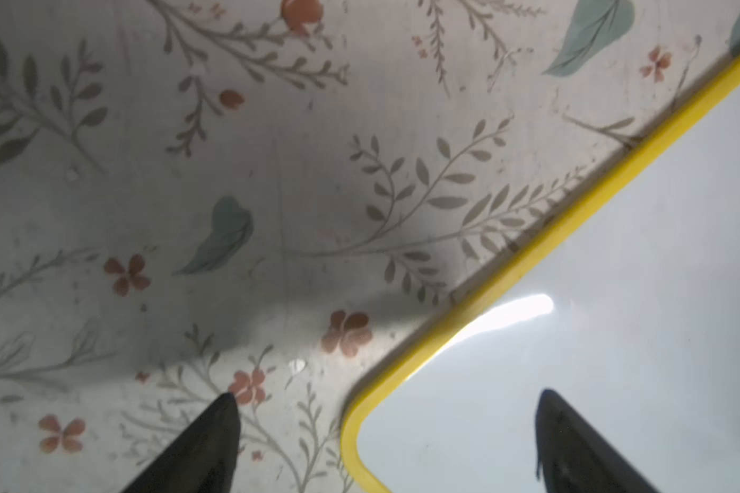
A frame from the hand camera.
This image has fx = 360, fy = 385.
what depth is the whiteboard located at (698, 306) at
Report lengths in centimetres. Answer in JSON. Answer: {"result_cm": 13.7}
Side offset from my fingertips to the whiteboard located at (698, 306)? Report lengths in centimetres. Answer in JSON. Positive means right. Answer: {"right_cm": 12.0}
